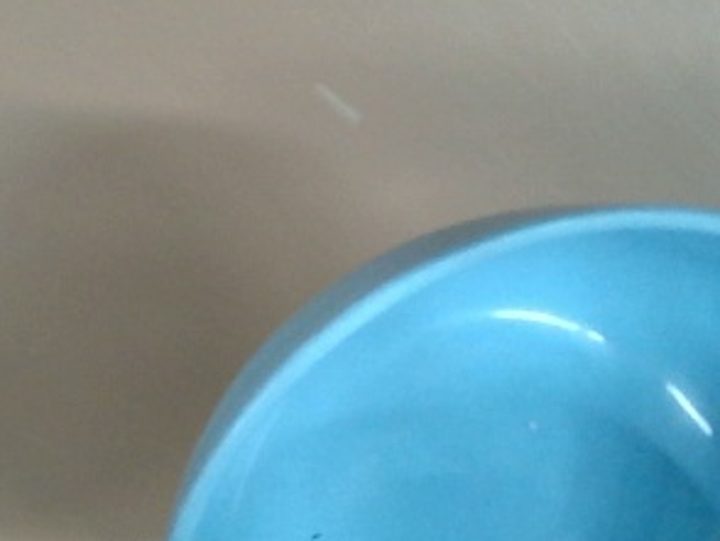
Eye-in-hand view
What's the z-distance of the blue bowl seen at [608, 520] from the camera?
19.4 cm
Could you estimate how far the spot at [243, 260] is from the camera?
27.0 cm
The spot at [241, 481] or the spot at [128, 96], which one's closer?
the spot at [241, 481]
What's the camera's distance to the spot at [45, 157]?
25.0 cm
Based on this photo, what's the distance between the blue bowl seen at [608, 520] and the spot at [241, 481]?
7.4 cm
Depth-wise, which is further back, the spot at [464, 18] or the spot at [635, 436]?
the spot at [464, 18]
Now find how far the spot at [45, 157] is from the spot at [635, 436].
16.3 cm
